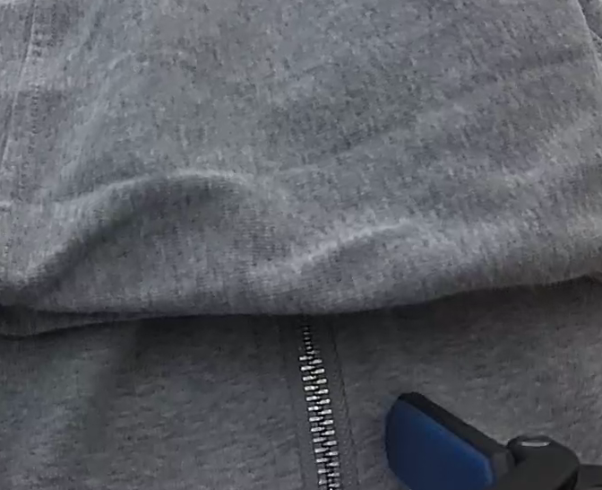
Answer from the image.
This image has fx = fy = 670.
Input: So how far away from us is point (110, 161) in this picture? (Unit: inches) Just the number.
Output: 5.4
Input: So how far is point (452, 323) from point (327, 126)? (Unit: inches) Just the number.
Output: 2.1
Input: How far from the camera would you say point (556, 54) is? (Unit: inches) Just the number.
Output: 6.0
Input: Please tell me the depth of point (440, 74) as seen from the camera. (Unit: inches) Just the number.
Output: 6.1
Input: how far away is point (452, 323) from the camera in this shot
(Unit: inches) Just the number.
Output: 6.0
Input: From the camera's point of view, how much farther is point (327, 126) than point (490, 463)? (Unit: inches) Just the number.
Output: 2.3
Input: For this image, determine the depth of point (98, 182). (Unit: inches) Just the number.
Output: 5.4
